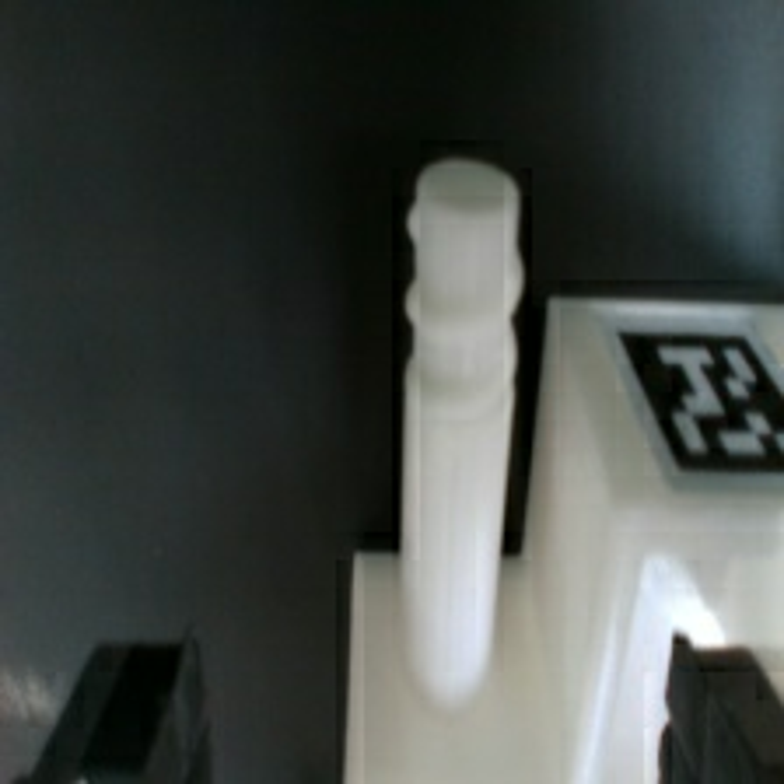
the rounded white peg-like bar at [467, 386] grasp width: 1.5 cm
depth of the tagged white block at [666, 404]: 7.6 cm
